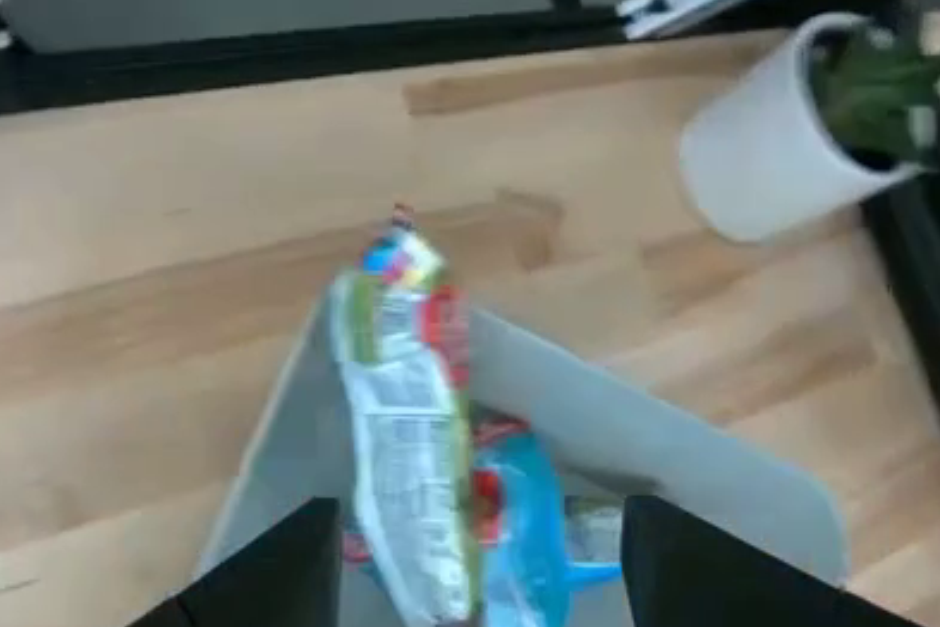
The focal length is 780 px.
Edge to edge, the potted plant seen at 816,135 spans 2.7 in.
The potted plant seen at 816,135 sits 11.9 in from the camera.
